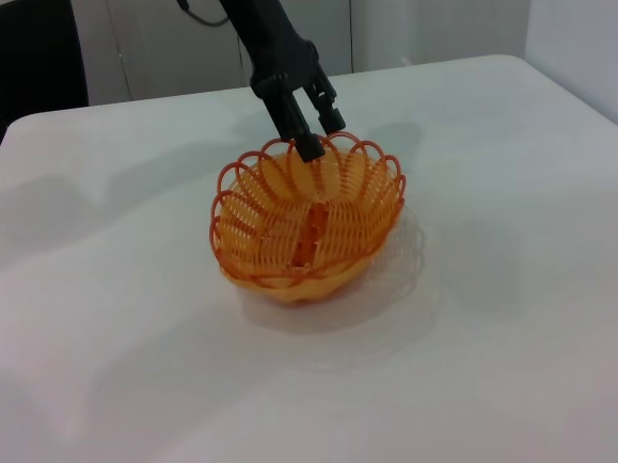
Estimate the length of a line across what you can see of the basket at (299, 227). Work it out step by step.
Physical span ~ 13.6 cm
Edge pixels: (211, 230), (401, 208)
Span in the image = sqrt((401 - 211)**2 + (230 - 208)**2) = 191 px
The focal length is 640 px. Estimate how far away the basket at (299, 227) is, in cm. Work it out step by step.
Distance from the camera = focal length * physical span / span in the image = 640 * 13.6 / 191 = 45.6 cm
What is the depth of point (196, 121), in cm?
69.1
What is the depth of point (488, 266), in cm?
47.8
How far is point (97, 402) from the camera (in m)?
0.377
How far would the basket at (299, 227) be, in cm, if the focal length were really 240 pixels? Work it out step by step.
Distance from the camera = focal length * physical span / span in the image = 240 * 13.6 / 191 = 17.1 cm
